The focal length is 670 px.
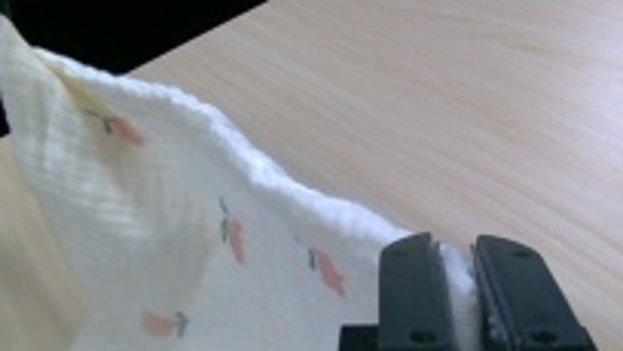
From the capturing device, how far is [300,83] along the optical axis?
19.75 inches

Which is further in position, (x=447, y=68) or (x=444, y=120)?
(x=447, y=68)

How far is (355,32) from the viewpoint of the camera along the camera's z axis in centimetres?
54.4

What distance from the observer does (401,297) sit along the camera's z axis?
85 mm

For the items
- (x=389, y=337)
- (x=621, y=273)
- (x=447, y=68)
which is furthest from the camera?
(x=447, y=68)

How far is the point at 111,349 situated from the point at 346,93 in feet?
0.793

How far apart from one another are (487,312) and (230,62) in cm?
49.6

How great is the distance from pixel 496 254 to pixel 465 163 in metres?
0.287

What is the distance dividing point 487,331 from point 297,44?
49.0cm

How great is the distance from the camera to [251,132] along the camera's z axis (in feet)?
1.528

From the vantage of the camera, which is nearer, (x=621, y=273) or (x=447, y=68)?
(x=621, y=273)

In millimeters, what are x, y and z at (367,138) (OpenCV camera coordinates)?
(37, -22, 422)

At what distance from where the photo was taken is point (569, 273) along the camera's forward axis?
292mm

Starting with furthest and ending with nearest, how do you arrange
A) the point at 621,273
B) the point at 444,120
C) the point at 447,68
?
the point at 447,68
the point at 444,120
the point at 621,273

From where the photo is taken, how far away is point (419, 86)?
453 mm

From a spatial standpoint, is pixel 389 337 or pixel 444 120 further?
pixel 444 120

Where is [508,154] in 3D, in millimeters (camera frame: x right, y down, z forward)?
(113, -12, 372)

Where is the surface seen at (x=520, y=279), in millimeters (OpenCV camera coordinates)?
(29, 14, 88)

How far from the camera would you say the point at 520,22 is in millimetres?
487

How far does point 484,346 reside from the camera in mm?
83

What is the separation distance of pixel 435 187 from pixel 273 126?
140 mm

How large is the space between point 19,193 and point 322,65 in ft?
0.758

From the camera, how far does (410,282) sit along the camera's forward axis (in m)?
0.088
